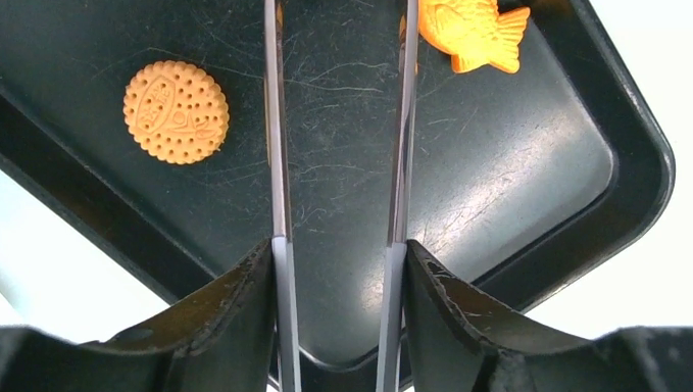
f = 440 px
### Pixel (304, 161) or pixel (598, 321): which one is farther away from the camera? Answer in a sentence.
Measured from the camera, the farther of pixel (304, 161) and pixel (598, 321) is pixel (598, 321).

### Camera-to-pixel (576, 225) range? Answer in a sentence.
The estimated depth of pixel (576, 225) from the camera is 24.4 cm.

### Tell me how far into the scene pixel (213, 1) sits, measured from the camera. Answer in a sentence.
Along the camera's viewing axis, pixel (213, 1) is 19.4 cm out.

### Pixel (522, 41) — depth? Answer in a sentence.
Relative to the camera, pixel (522, 41) sits at a depth of 20.4 cm.

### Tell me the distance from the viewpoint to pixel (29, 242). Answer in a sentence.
Pixel (29, 242) appears at a camera distance of 23.9 cm.

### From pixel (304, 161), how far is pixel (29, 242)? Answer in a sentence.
The distance separating pixel (304, 161) and pixel (29, 242) is roughly 16.0 cm.

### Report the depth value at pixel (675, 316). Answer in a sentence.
The range from the camera to pixel (675, 316) is 27.5 cm.

